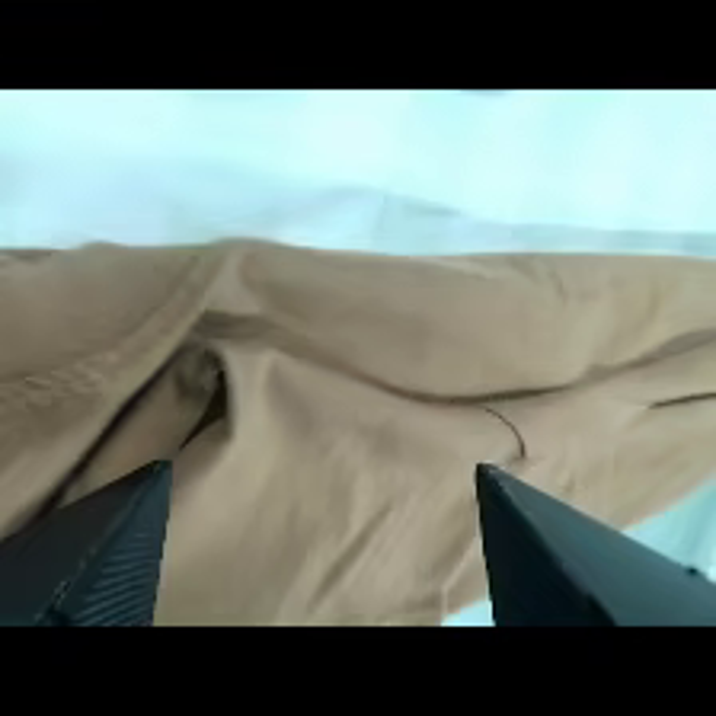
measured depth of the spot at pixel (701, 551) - 0.61 meters
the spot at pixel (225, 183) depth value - 0.22 meters
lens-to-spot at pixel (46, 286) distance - 0.20 meters
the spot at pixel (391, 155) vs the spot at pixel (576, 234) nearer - The spot at pixel (391, 155)
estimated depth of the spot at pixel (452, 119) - 0.27 meters
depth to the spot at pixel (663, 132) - 0.37 meters
